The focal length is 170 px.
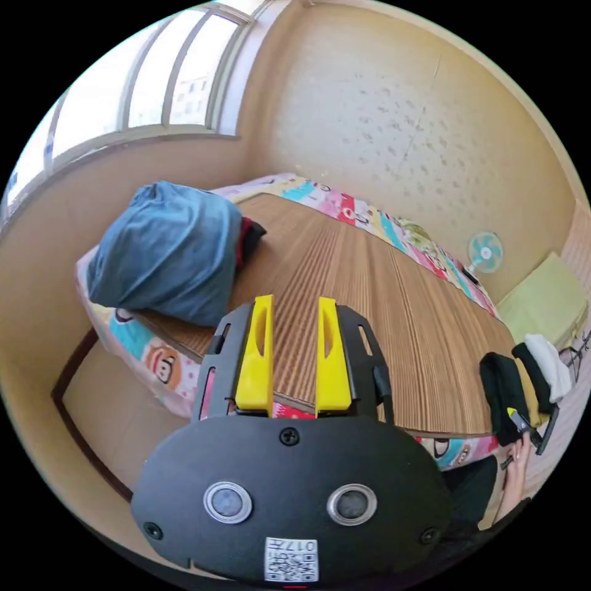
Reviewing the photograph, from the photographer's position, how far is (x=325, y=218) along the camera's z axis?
904mm

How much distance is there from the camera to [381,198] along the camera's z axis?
4.508ft

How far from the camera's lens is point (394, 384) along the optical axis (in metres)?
0.353

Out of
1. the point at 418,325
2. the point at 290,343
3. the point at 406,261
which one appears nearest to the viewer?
the point at 290,343

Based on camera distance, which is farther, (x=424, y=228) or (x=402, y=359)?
(x=424, y=228)

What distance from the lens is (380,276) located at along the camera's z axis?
64.5cm

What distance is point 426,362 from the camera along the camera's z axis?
1.378 feet

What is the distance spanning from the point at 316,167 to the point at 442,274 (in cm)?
150.0

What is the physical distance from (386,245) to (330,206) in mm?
488

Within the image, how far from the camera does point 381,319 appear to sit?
485mm

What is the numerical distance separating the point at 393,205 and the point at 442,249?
2.239 feet

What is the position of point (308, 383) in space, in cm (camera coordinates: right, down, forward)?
(2.0, 15.4, 31.5)

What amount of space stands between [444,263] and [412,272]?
738 mm

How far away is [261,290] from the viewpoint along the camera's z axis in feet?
1.467

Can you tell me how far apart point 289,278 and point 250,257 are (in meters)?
0.145

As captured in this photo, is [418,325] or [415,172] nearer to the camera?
[418,325]

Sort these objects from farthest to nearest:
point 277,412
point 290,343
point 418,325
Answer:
point 418,325
point 290,343
point 277,412

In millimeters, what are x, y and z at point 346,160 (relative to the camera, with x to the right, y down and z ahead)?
(459, -1346, 1288)

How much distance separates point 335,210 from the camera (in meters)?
1.063

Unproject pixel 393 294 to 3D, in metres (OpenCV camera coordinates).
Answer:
(0.354, -0.031, 0.591)

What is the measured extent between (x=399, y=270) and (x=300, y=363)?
67.8cm

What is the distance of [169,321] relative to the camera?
31.4 centimetres

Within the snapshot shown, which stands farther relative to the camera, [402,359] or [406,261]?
[406,261]
